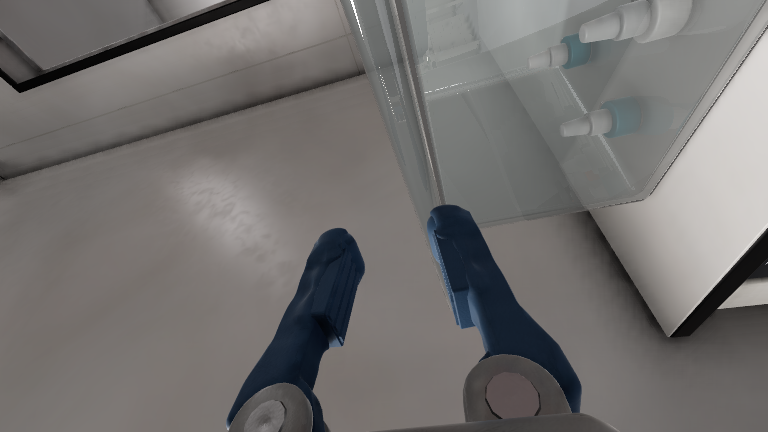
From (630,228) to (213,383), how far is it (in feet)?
1.490

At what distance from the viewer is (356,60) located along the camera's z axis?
0.837m

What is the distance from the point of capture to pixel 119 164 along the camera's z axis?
91.6 centimetres

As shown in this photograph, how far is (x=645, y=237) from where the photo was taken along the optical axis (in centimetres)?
25.2

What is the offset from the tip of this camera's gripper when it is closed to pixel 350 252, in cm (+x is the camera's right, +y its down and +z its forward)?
(-1.6, 0.3, -0.7)

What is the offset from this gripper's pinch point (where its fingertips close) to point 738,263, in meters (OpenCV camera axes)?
(0.194, 0.016, 0.052)

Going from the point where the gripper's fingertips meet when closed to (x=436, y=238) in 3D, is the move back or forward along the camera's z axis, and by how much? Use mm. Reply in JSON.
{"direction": "back", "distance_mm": 19}

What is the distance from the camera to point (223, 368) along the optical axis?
366 mm

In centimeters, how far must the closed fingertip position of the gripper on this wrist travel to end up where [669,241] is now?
22.5

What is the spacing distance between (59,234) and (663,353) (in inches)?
42.68

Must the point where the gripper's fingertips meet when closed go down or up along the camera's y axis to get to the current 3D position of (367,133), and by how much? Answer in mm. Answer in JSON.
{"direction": "up", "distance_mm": 178}

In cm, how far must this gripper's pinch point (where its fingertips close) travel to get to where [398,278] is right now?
26.8

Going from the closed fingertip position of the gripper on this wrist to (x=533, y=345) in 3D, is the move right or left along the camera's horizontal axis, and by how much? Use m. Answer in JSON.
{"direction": "right", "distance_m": 0.027}

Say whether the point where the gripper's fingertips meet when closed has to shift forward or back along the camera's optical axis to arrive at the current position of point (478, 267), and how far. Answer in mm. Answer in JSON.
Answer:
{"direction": "back", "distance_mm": 34}

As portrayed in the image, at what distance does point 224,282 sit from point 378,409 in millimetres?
298

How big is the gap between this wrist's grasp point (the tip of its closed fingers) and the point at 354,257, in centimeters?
1.7

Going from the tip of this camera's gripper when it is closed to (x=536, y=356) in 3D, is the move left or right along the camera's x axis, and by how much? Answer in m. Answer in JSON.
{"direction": "right", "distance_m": 0.027}

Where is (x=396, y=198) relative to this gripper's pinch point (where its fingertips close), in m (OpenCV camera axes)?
(0.015, -0.037, 0.357)

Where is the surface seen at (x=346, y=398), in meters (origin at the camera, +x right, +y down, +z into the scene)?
(-0.037, 0.178, 0.306)

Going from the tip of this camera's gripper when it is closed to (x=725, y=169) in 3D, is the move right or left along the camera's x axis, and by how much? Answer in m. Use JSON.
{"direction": "right", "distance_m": 0.180}
